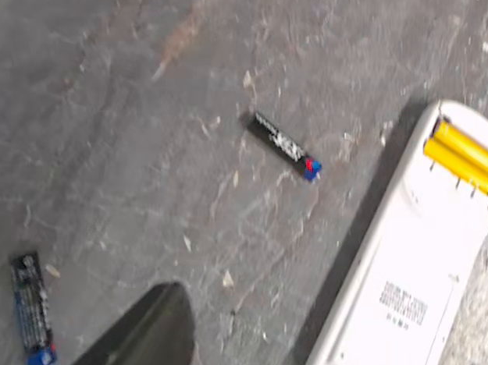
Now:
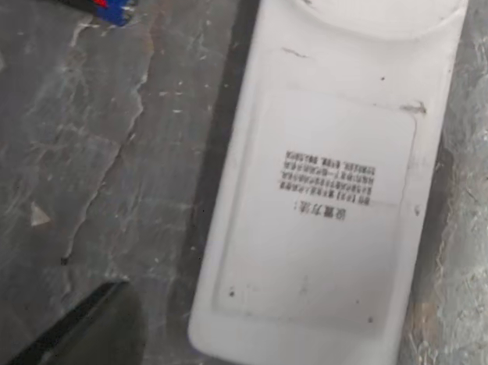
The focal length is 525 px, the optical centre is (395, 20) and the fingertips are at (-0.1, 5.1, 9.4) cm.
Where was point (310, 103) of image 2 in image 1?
[403, 257]
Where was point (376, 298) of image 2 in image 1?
out of view
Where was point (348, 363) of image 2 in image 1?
out of view
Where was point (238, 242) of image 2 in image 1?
[350, 327]
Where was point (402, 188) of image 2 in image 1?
[438, 322]
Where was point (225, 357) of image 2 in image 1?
out of view
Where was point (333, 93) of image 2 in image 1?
[415, 255]
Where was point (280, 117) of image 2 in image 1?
[387, 260]
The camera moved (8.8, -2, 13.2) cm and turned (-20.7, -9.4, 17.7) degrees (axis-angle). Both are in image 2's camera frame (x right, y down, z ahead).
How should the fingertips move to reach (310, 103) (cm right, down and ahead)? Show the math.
In image 1: (403, 257)
Lens distortion: small
Without the rotation = (403, 257) rotated by (20.7, 9.4, -17.7) degrees = (525, 33)
Disparity in x = 525 - 310 = 215 px
Pixels from centre = 525 - 395 = 130 px
Depth = (focal length · move right - pixels from centre · move ahead) / disparity = (525 · 8.8 - 130 · 13.2) / 215 = (4620 - 1716) / 215 = 2904 / 215 = 13.5 cm
Right of the camera = (x - centre x) · depth / focal length = (310 - 395) · 13.5 / 525 = -2.2 cm
Down from the camera = (y - centre y) · depth / focal length = (103 - 20) · 13.5 / 525 = 2.1 cm
Offset = (right, down, depth) - fingertips = (-2.2, 2.1, 13.5) - (-0.1, 5.1, 9.4) = (-2.1, -3.0, 4.1) cm
Between the fingers? no
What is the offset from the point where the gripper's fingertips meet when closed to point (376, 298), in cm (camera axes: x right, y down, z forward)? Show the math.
In image 1: out of view, so can't triangulate
Depth by eye ≈ 13.7 cm
Right of the camera ≈ -0.5 cm
Down from the camera ≈ 6.8 cm
Offset = (right, down, depth) - fingertips = (-0.5, 6.8, 13.7) - (-0.1, 5.1, 9.4) = (-0.4, 1.7, 4.3) cm
Between the fingers? no
